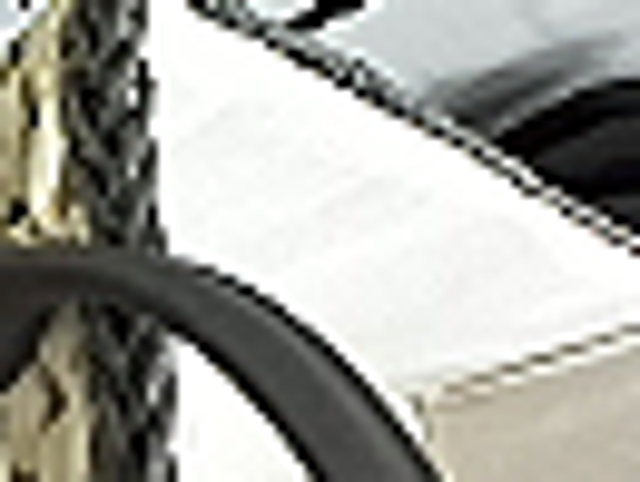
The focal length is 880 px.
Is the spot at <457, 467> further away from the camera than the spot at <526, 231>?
Yes
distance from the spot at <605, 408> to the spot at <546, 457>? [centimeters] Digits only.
3.8
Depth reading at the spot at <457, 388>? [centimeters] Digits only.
50.7
